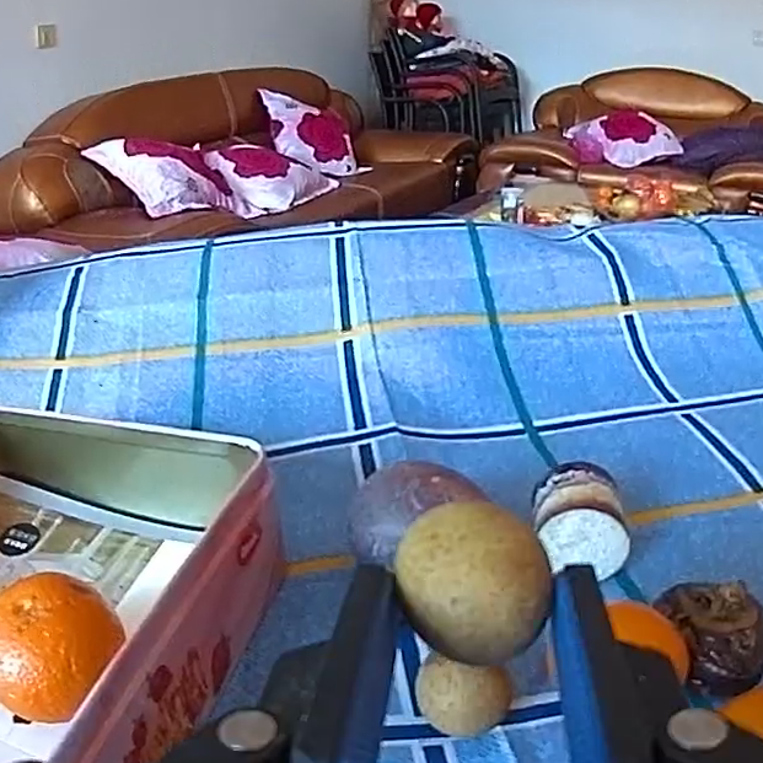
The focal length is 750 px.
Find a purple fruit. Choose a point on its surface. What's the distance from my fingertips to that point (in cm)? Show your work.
Where the fingertips would meet: at (471, 593), depth: about 13.1 cm
Purple fruit: at (402, 492), depth: about 22.6 cm
Ahead = object depth - fingertip depth = 22.6 - 13.1 = 9.5 cm
Right of the fingertips: about -2.1 cm
Down from the fingertips: about -0.6 cm
Total distance = sqrt(ahead^2 + right^2 + down^2) = sqrt(9.5^2 + (-2.1)^2 + (-0.6)^2) = 9.7 cm
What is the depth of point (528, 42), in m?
3.963
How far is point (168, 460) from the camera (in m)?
0.251
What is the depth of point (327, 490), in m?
0.296
